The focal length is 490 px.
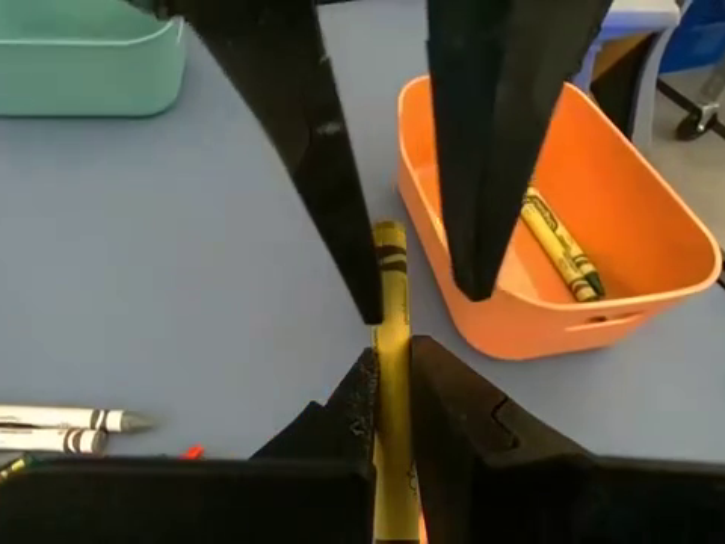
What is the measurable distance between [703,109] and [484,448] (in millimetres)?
2162

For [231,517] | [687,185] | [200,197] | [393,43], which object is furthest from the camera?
[687,185]

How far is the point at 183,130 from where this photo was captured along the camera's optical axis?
31.2cm

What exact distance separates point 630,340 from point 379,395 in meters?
0.21

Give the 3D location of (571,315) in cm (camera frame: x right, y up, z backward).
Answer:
(7.6, -1.6, -18.5)

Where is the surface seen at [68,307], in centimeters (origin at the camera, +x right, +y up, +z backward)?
(-14.0, -1.7, -22.2)

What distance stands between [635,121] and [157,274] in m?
0.96

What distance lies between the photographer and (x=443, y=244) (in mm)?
220

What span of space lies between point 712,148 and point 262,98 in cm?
214.2

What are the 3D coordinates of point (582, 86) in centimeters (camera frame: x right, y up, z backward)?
(34.4, 29.1, -79.6)

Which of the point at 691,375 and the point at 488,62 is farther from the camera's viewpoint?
the point at 691,375

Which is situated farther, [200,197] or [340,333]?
[200,197]

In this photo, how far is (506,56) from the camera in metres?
0.08

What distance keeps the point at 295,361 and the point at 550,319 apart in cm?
10.8

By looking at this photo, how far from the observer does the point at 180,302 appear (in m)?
0.23

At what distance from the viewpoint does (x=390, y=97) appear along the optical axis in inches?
14.15

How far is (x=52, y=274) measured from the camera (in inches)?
9.15

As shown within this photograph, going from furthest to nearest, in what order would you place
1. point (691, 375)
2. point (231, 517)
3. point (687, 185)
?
point (687, 185), point (691, 375), point (231, 517)

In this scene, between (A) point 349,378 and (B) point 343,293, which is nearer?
(A) point 349,378

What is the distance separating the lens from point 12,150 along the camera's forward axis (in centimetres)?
28.3

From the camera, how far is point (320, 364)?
0.22m

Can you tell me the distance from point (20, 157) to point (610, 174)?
1.092ft

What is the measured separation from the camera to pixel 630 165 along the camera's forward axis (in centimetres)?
24.3
